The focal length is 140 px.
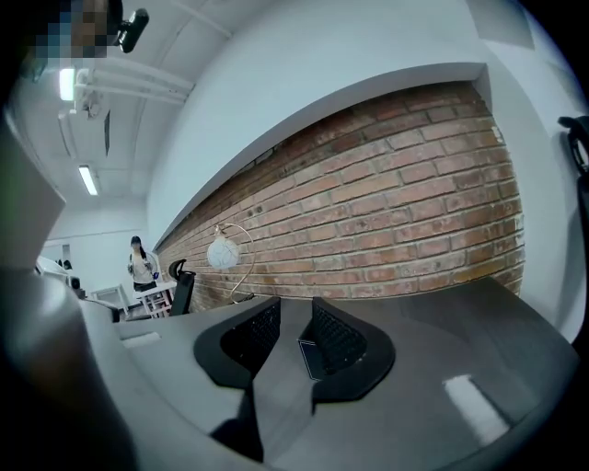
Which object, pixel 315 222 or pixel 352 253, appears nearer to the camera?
pixel 352 253

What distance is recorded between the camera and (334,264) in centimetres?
49.3

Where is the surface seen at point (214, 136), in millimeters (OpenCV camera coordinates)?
(-434, -512, 604)

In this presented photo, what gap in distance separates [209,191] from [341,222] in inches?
31.25

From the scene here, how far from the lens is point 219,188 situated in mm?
822

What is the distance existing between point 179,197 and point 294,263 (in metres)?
1.085

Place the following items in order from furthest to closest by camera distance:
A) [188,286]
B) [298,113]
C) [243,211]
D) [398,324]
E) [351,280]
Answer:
1. [188,286]
2. [243,211]
3. [351,280]
4. [298,113]
5. [398,324]

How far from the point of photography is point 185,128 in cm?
88.6

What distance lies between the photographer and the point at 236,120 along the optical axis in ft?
1.654

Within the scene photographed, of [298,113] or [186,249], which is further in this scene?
[186,249]

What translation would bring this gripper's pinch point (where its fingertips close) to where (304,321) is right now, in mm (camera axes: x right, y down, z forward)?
(37, 248, 305)

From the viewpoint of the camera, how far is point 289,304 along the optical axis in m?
0.553

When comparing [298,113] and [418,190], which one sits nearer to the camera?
[418,190]

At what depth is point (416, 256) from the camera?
1.144ft

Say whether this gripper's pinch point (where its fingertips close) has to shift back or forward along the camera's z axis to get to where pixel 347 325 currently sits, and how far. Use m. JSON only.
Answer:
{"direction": "back", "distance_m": 0.041}

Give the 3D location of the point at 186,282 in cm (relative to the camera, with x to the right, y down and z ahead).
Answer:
(-79.6, 38.1, 82.8)

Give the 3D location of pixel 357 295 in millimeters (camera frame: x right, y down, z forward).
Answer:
(229, 238, 456)

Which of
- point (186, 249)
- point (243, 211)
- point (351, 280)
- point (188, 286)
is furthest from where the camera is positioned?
point (186, 249)

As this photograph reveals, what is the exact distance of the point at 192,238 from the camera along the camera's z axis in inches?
45.07

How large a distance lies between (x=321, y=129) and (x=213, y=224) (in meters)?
0.885

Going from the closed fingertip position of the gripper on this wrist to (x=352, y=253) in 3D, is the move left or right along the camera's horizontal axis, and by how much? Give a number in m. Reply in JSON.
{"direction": "right", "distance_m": 0.205}

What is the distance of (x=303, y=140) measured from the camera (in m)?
0.503

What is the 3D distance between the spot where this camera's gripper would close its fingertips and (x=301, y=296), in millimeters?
533

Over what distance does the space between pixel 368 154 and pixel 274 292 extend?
0.716 metres

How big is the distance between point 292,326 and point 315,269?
0.225m

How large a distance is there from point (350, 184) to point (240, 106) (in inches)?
24.12

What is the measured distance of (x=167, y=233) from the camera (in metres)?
1.476
